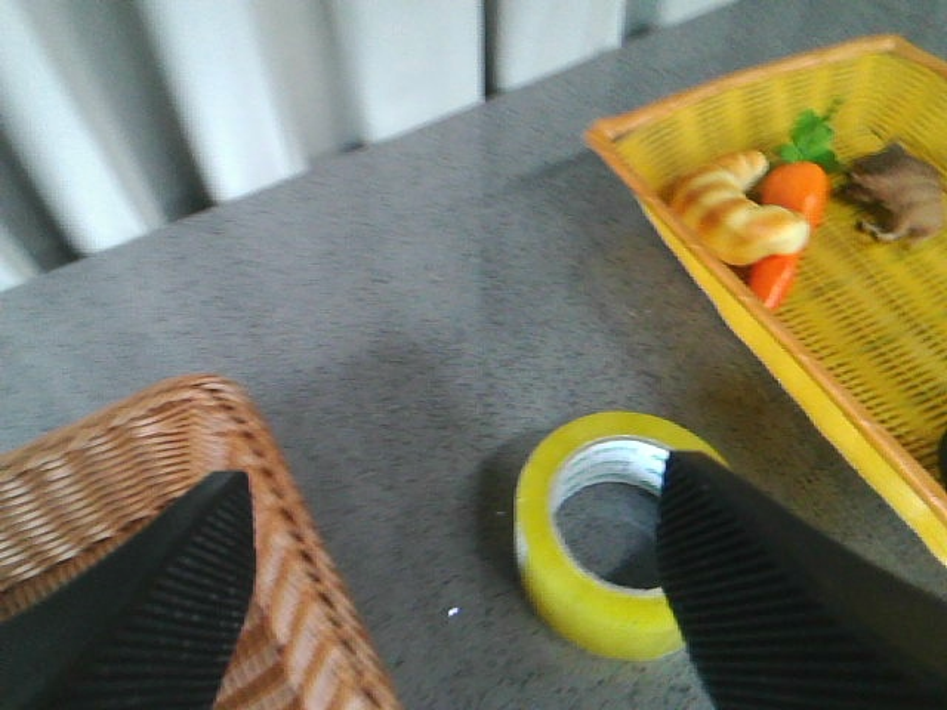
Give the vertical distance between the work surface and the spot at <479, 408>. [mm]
0 mm
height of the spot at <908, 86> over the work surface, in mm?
51 mm
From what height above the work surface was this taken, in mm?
380 mm
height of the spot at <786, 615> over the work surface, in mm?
298 mm
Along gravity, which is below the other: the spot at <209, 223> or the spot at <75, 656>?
the spot at <209, 223>
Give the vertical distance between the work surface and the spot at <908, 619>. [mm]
307 mm
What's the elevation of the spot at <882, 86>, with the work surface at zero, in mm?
54 mm
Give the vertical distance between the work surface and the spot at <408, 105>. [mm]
19 mm
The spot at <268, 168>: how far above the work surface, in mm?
16 mm
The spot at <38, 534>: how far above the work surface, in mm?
37 mm
